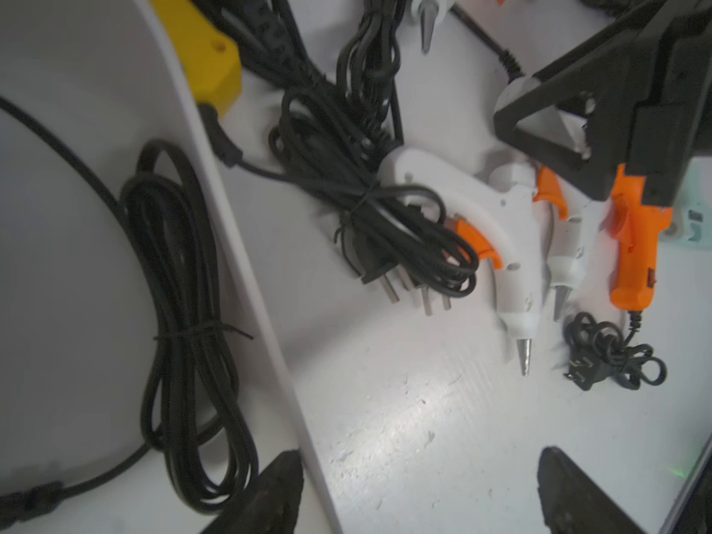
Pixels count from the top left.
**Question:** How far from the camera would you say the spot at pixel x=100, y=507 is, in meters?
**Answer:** 0.123 meters or so.

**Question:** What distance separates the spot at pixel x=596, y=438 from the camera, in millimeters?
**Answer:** Looks like 218 millimeters.

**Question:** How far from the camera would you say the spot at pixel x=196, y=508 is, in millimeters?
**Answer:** It's roughly 115 millimeters from the lens.

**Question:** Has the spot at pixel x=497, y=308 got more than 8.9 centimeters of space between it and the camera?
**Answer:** yes

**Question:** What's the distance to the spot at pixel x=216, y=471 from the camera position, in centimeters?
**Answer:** About 13.4 centimeters.

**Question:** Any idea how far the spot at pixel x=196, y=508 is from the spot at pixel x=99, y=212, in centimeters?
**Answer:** I'd say 11.0 centimeters.

